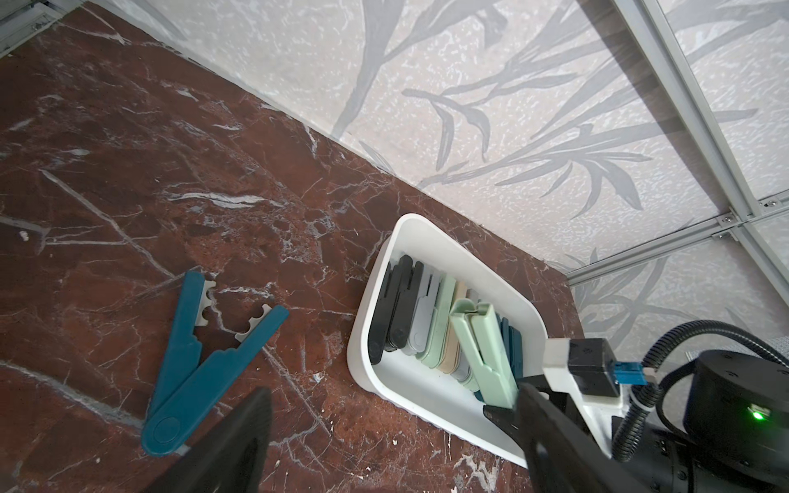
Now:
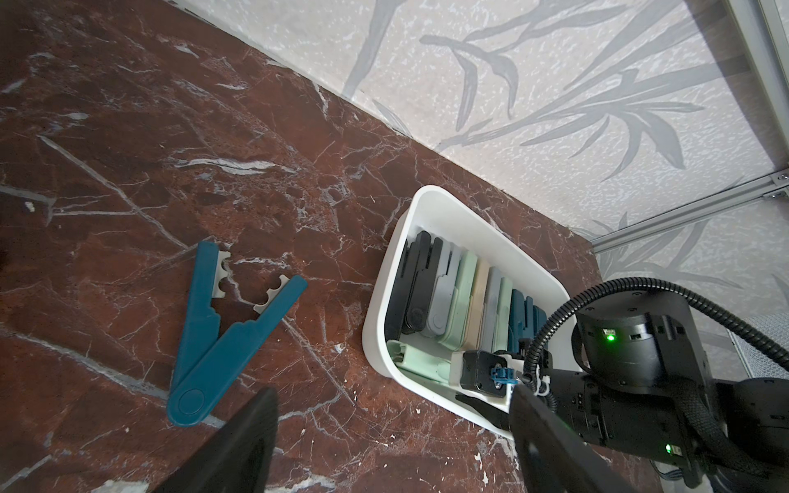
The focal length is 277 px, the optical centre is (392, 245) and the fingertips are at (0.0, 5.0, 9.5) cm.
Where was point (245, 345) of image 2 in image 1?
[224, 373]
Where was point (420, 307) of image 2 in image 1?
[401, 326]
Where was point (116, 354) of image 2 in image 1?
[94, 381]
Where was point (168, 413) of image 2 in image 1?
[142, 442]
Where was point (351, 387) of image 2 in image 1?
[328, 417]
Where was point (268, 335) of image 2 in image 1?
[247, 363]
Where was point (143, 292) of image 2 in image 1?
[127, 320]
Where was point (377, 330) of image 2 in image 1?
[360, 346]
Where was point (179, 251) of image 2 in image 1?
[166, 280]
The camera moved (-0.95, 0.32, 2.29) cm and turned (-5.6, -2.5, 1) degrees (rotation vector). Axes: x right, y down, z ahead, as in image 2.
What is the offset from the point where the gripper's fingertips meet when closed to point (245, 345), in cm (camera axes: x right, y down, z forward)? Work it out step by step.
In image 1: (224, 373)
Lens distortion: small
Without the rotation = (224, 373) rotated by (5.6, 2.5, -1) degrees = (248, 341)
Parallax in y = 341 - 345 = -4 px, too small to triangulate
Depth by eye: about 23.9 cm
Right of the camera: about -12.8 cm
Down from the camera: about 8.2 cm
From the fingertips = (right, down, depth) - fingertips = (-12.8, 8.2, 23.9) - (0.0, 5.0, 9.5) = (-12.8, 3.2, 14.4) cm
Between the fingers? no
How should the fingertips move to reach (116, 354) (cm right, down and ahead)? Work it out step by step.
In image 1: (94, 381)
Lens distortion: small
Without the rotation = (94, 381) rotated by (5.6, 2.5, -1) degrees = (132, 348)
Parallax in x = 132 - 116 = 16 px
Pixels from centre = 132 - 392 = -260 px
Depth = (focal length * move right - pixels from centre * move ahead) / parallax = (277 * (-0.95) - (-260) * 2.29) / 16 = (-263.15 - (-595.4)) / 16 = 332.25 / 16 = 20.8 cm
Right of the camera: about -20.9 cm
Down from the camera: about 7.7 cm
From the fingertips = (right, down, depth) - fingertips = (-20.9, 7.7, 20.8) - (0.0, 5.0, 9.5) = (-20.9, 2.7, 11.3) cm
Between the fingers? no
